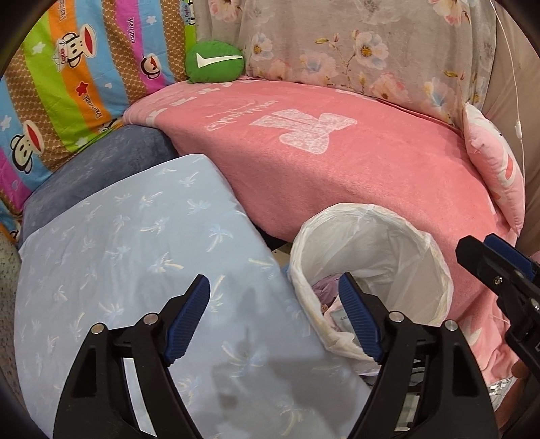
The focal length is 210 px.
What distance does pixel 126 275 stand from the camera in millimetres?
252

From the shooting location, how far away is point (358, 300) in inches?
3.50

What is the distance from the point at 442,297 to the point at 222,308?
0.307 meters

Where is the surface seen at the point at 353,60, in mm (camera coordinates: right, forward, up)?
(343, 651, 697)

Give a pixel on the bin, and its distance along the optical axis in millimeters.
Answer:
[388,236], 341 millimeters

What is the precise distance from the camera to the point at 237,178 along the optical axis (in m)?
0.517

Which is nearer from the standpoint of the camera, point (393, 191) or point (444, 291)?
point (444, 291)

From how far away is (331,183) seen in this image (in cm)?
36.3

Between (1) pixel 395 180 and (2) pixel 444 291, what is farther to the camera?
(1) pixel 395 180

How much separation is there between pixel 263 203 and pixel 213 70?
95.1cm

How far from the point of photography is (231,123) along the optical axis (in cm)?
49.2

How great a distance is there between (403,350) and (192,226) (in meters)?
0.326

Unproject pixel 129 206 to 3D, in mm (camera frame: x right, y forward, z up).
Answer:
(-301, 352, 29)

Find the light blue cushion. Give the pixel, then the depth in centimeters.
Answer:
(128, 257), 27.4 centimeters

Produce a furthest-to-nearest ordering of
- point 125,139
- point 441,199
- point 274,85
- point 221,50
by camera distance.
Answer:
point 221,50
point 274,85
point 125,139
point 441,199

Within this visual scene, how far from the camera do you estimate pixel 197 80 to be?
94.2 centimetres

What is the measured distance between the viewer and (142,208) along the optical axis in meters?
0.351

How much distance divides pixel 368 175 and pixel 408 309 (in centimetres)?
26.1

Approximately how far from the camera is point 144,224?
322mm
